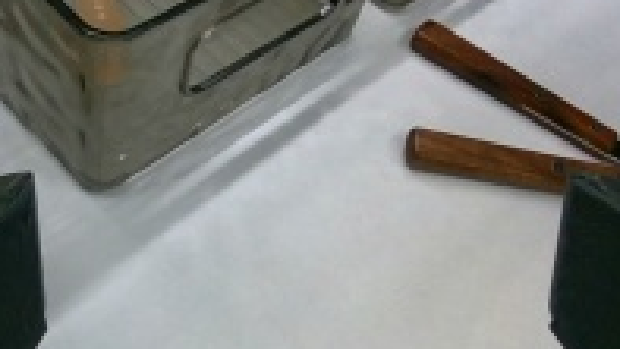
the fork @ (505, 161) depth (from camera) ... 28.1 cm.
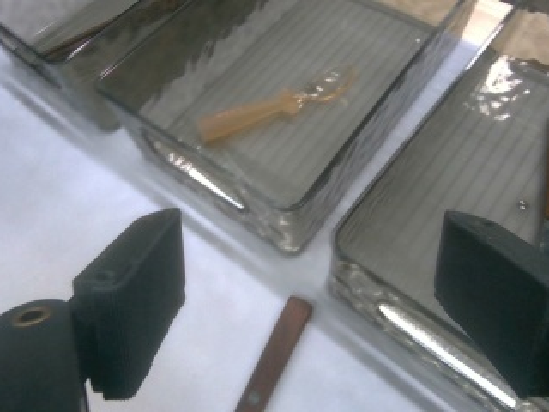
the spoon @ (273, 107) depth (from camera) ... 29.2 cm.
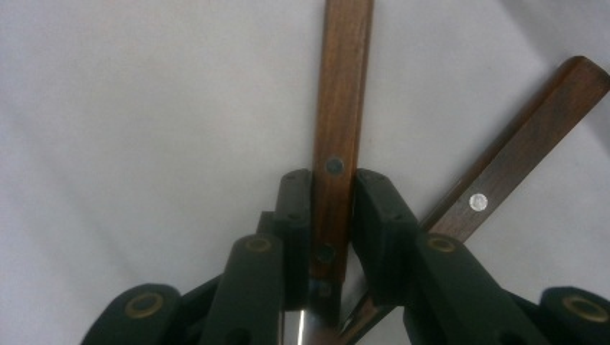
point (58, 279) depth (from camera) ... 11.1 cm.
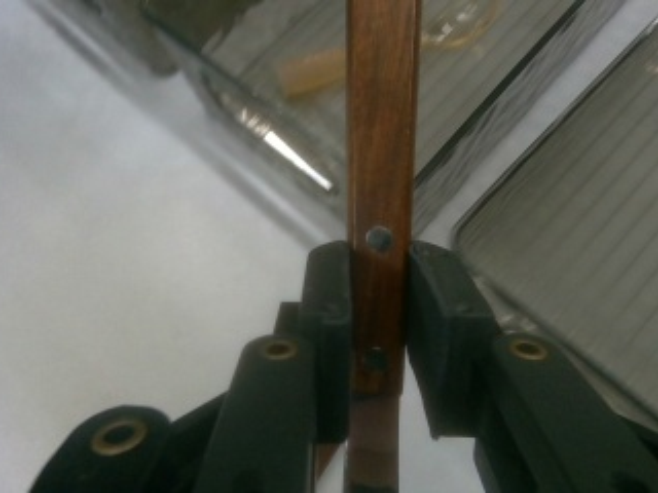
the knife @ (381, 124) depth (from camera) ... 7.9 cm.
